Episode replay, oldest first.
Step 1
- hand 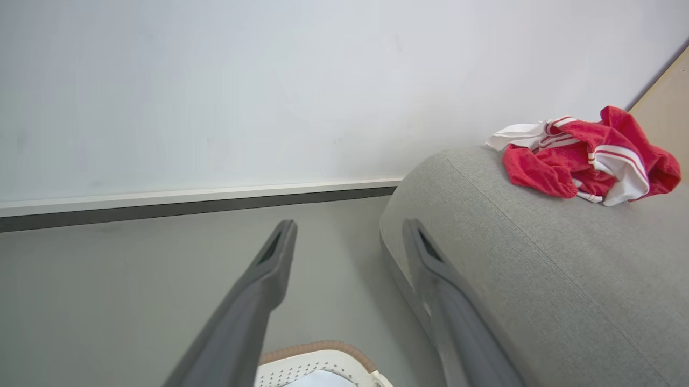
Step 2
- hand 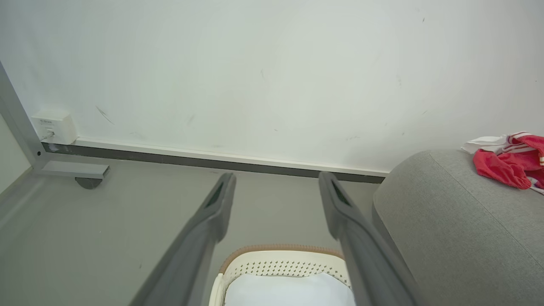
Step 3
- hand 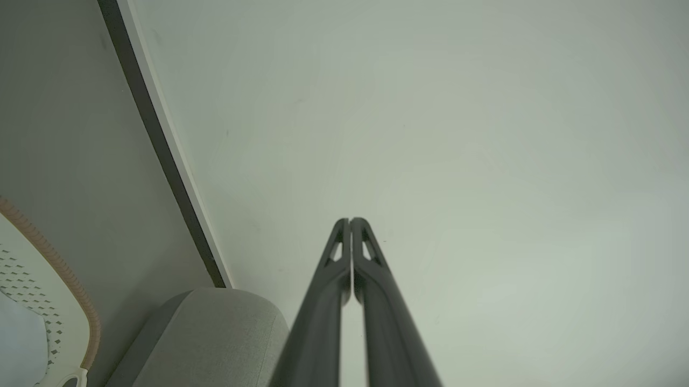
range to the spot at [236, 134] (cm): 63.3
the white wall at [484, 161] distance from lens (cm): 64.8
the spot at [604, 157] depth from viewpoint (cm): 62.1
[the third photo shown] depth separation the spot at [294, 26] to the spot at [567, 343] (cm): 59.0
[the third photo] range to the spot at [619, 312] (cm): 97.3
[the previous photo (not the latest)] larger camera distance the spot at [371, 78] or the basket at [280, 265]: spot at [371, 78]
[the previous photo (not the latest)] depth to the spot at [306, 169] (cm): 84.4
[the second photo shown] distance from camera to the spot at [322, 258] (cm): 46.0
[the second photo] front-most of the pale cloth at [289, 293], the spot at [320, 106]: pale cloth at [289, 293]
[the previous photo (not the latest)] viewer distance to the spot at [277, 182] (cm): 82.3
